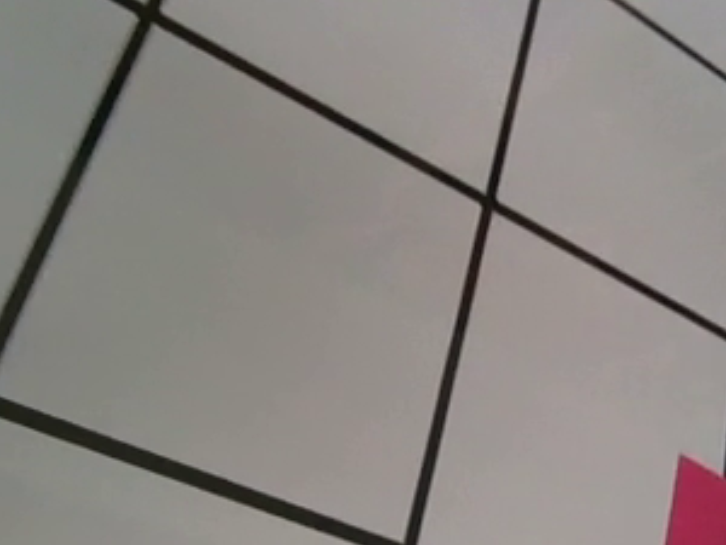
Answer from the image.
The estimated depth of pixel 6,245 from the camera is 20.3 centimetres.
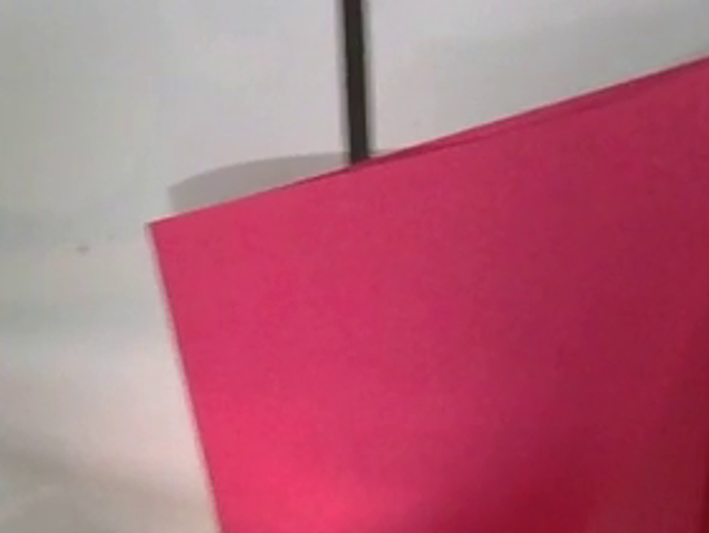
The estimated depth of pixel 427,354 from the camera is 10.8 centimetres.
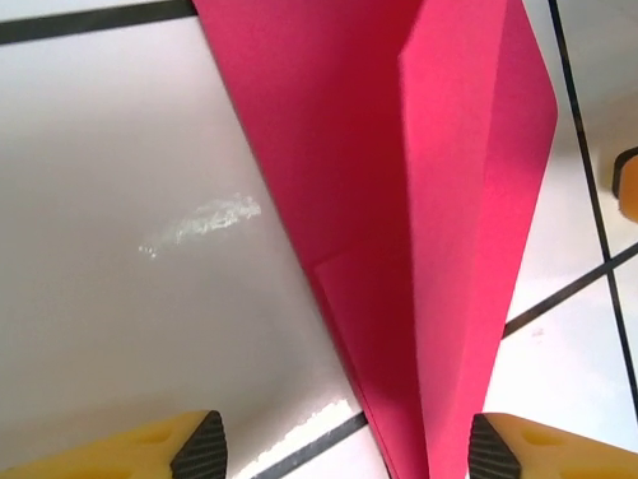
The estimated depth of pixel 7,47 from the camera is 9.0 centimetres.
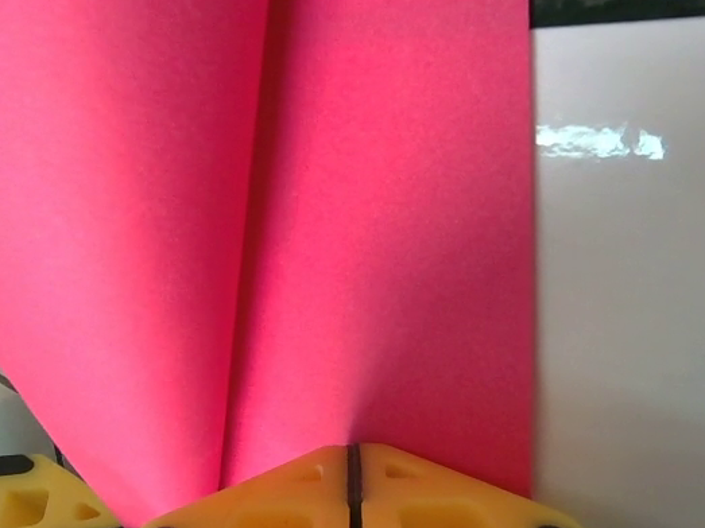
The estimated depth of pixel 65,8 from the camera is 6.9 centimetres.
